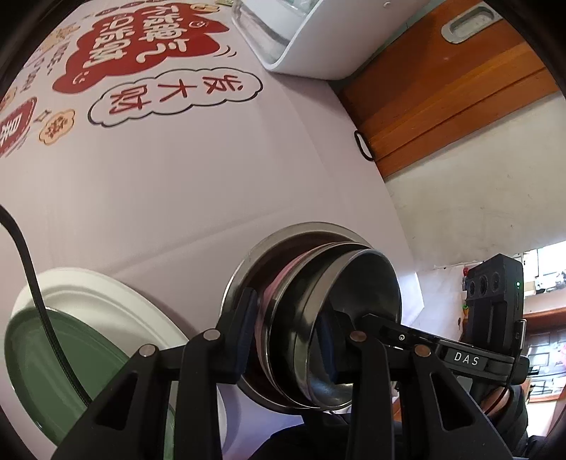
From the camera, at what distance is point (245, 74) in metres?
0.23

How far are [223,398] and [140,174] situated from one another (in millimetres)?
211

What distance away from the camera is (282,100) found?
0.24 m

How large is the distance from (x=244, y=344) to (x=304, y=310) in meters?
0.03

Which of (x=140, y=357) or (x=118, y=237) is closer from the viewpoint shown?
(x=140, y=357)

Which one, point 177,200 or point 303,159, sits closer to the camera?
point 177,200

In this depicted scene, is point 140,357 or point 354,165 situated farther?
point 354,165

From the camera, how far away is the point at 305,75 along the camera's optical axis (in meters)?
0.26

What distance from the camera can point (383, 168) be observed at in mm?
294

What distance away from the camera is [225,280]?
0.17 metres

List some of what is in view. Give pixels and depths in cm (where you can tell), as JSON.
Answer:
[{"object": "white plate", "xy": [117, 297], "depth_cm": 11.9}, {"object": "green plate", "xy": [35, 361]}, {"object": "white plastic box", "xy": [301, 42]}]

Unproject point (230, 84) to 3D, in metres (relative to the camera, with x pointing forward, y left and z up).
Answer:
(0.216, 0.064, 0.195)

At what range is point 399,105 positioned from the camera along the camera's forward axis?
0.23 metres

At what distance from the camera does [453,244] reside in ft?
0.78

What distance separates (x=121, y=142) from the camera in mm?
153

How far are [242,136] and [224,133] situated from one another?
19 millimetres

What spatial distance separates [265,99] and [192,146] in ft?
0.39

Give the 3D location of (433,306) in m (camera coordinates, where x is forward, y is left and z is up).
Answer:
(1.487, -1.315, -0.571)
